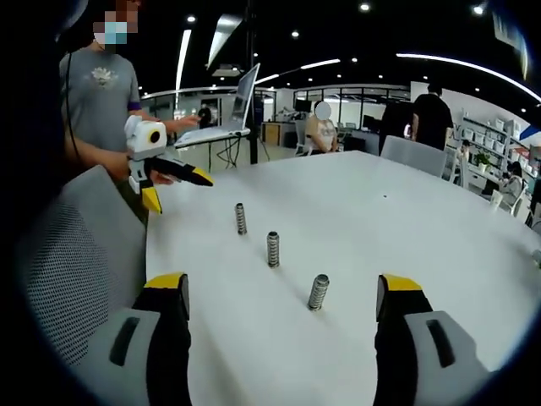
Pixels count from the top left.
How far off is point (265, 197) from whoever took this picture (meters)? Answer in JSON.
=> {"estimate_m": 0.458}
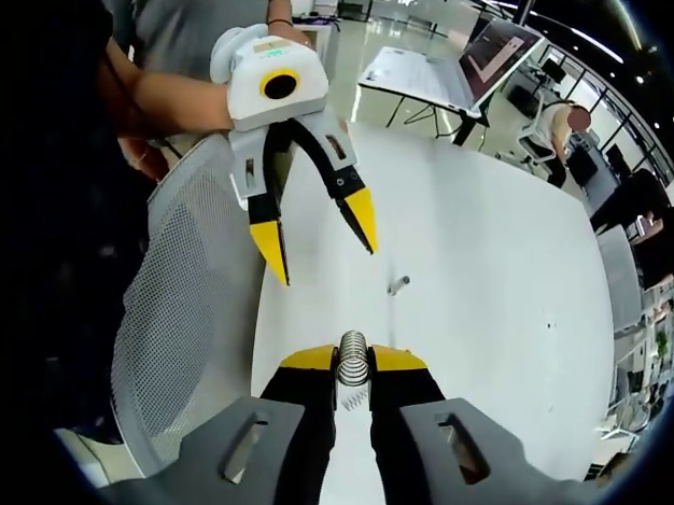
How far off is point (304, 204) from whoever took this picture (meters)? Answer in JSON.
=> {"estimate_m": 0.384}
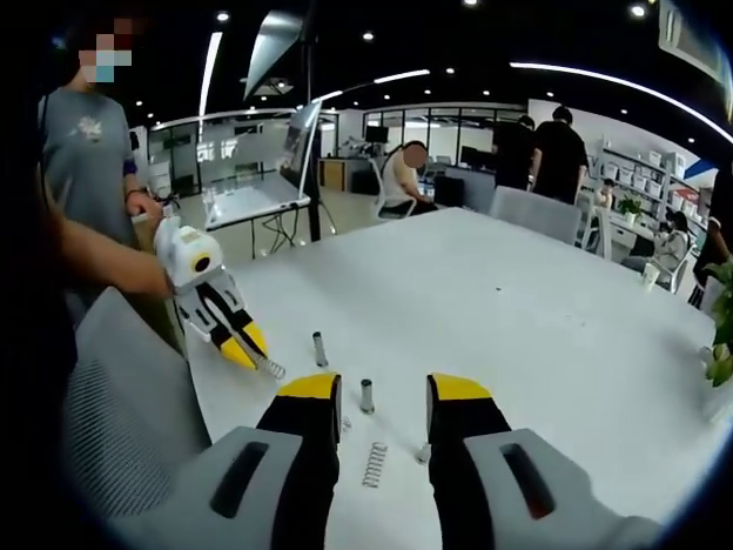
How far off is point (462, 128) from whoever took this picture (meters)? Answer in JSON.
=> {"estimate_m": 4.936}
